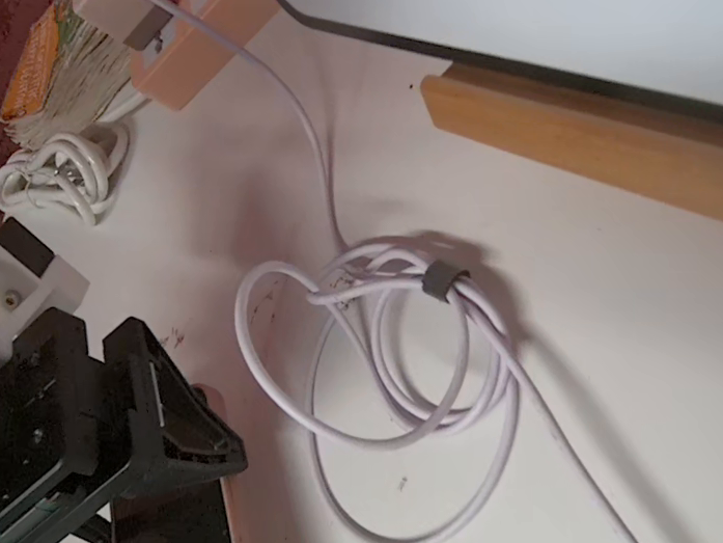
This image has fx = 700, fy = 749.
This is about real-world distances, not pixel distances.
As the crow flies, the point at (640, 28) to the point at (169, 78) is 34.2 centimetres.
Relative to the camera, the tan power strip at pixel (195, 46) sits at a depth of 44.7 centimetres.
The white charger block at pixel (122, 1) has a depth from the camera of 43.9 centimetres.
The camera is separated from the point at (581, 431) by 24.2 centimetres.
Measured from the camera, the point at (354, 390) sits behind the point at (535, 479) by 6.9 centimetres.
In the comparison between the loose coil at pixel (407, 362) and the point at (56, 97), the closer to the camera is the loose coil at pixel (407, 362).
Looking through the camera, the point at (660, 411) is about 22.6 centimetres away.
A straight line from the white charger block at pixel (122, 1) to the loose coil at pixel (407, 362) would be 28.2 centimetres long.
